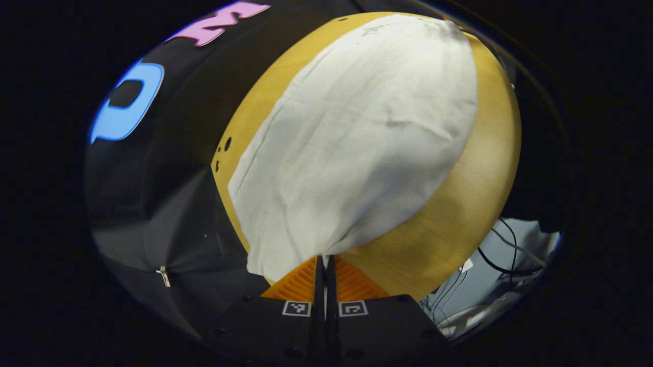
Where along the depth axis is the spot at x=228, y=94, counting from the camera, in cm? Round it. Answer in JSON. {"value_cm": 44}
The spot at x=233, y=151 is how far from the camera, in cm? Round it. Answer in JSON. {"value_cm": 41}
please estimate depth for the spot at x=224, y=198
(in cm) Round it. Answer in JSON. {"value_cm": 39}
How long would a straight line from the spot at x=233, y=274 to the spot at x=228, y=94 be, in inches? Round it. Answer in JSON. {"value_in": 30}
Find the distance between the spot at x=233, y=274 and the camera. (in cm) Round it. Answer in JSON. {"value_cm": 43}
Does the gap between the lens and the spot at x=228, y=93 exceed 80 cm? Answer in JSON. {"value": false}
